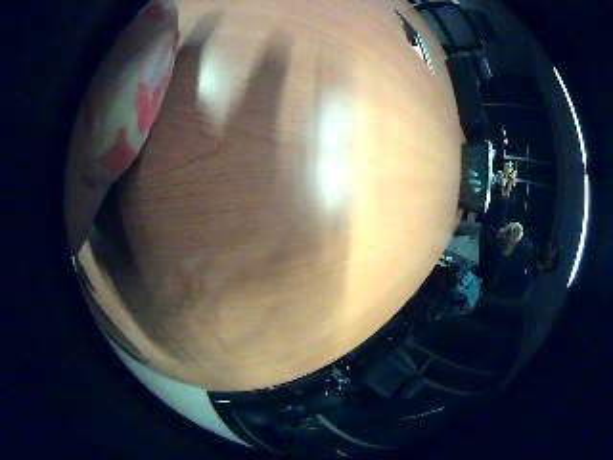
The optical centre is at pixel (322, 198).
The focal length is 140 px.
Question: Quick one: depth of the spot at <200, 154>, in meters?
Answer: 0.057 meters

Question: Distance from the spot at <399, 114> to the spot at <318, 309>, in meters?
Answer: 0.234 meters

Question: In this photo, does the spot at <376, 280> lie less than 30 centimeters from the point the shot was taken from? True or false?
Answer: true

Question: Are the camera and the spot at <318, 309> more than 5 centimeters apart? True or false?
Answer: true

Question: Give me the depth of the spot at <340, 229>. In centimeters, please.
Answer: 11.6 centimeters

